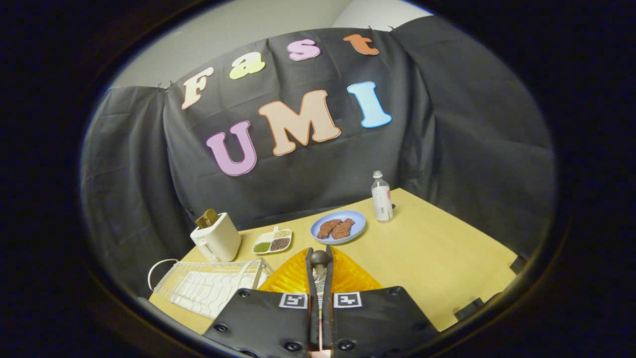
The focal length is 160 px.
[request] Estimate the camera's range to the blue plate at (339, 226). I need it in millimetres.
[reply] I'd estimate 573 millimetres.
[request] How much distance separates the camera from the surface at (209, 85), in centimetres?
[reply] 63.7 centimetres or so.
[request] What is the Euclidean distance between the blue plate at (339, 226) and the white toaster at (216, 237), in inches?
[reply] Roughly 18.2 inches.
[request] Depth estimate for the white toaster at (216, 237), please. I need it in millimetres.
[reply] Looks like 481 millimetres.
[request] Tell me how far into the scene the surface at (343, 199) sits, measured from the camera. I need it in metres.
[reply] Estimated at 0.868 metres.
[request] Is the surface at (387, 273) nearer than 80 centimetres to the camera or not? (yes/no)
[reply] Yes
